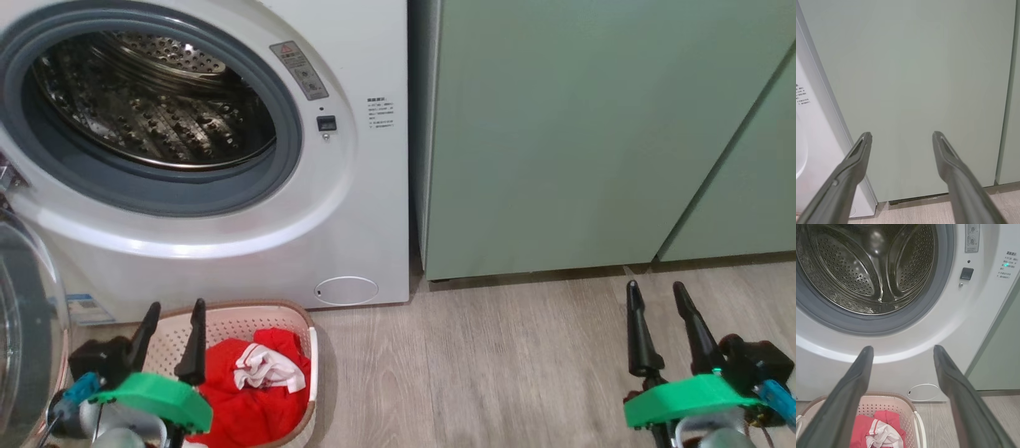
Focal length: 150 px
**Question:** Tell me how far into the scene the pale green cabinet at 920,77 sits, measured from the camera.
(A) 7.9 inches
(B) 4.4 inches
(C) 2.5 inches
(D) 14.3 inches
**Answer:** (D)

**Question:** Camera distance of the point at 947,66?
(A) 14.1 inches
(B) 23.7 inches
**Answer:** (A)

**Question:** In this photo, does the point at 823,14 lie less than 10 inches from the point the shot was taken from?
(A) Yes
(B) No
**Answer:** (B)

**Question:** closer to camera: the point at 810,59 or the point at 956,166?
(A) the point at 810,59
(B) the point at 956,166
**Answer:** (B)

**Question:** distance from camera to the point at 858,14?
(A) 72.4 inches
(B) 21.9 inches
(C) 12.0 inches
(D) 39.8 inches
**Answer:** (C)

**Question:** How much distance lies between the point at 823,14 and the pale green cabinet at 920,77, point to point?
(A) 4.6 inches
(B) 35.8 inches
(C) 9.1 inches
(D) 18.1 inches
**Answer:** (C)

